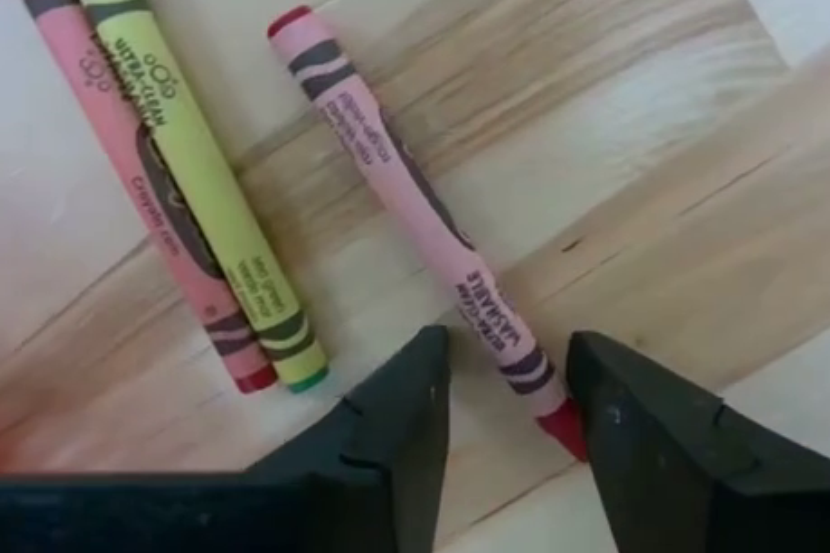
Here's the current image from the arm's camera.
How far do I need to slide sideways to line up with the red crayon located at x=301, y=35?

I'd say 3.5 cm to the left.

quick one: wrist camera frame, up or down for the fingers to point at the red crayon located at x=301, y=35

Shift up, then it points at the red crayon located at x=301, y=35.

